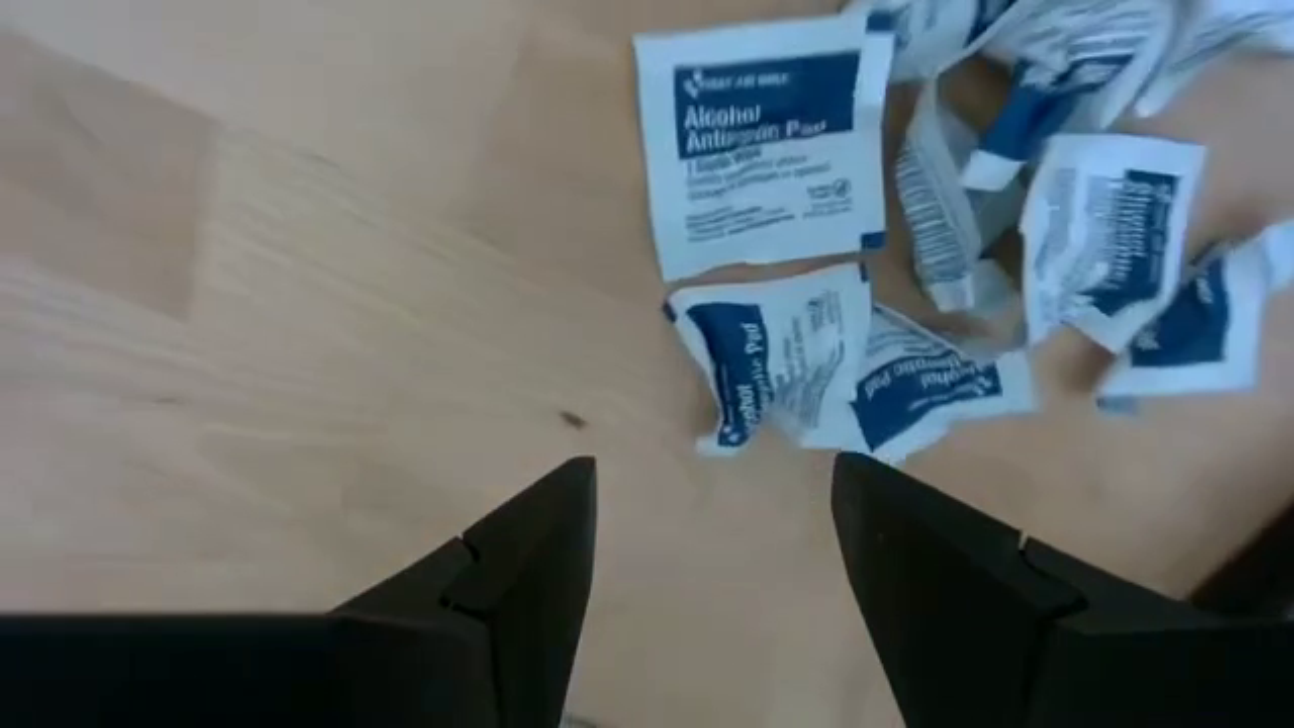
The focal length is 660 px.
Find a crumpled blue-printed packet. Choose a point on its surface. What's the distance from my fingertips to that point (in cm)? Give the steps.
Where the fingertips would meet: pixel (715, 479), depth: about 10.9 cm
Crumpled blue-printed packet: pixel (765, 354), depth: about 14.3 cm
Forward = object depth - fingertip depth = 14.3 - 10.9 = 3.4 cm
Right of the fingertips: about 1.4 cm
Down from the fingertips: about -2.1 cm
Total distance = sqrt(forward^2 + right^2 + down^2) = sqrt(3.4^2 + 1.4^2 + (-2.1)^2) = 4.2 cm
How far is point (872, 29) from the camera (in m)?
0.12
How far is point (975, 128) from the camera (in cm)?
12.6
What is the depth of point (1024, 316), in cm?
14.6
